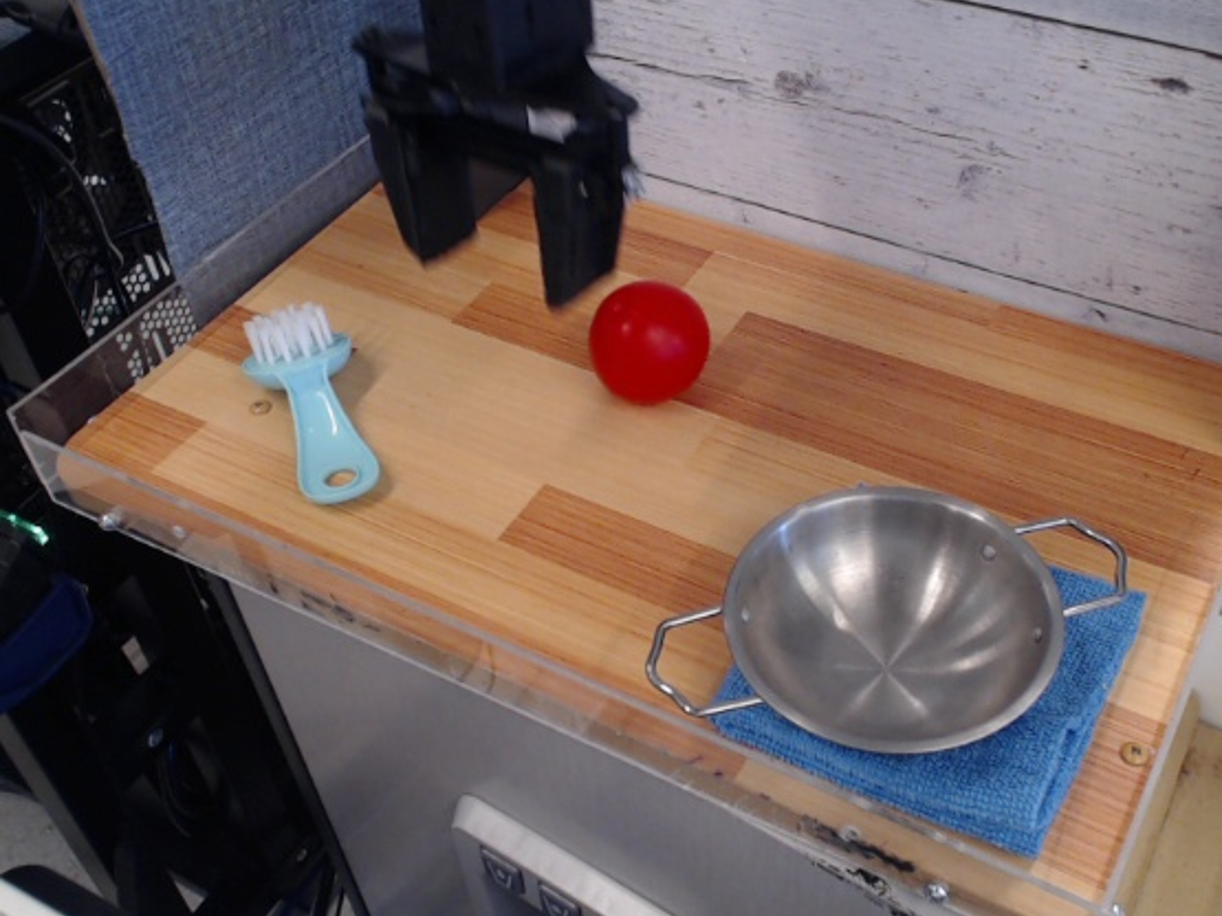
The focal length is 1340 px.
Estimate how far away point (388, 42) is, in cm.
40.8
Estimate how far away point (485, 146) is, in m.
0.401
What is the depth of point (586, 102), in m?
0.371
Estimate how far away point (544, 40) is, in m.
0.386
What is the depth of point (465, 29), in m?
0.371
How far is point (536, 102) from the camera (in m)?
0.374
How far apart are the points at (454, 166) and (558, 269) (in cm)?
6.3
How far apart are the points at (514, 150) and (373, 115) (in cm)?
4.8
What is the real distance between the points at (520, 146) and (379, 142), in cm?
5.0
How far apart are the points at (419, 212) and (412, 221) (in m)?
0.004
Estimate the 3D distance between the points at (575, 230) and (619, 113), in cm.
3.7
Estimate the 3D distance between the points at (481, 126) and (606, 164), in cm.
4.8
